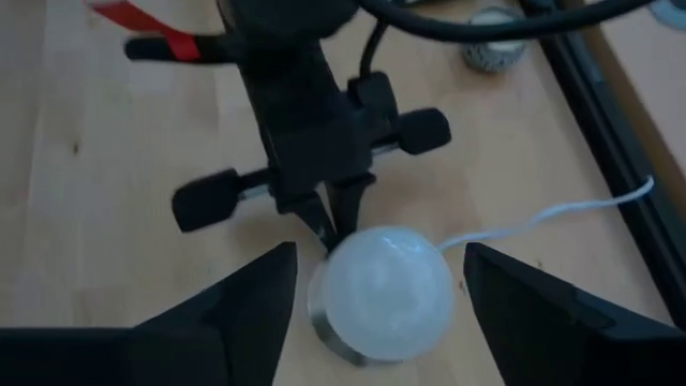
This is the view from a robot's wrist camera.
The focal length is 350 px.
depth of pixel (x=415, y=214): 31.0 cm.
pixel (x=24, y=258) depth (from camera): 29.4 cm.
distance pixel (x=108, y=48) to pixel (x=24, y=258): 22.3 cm.
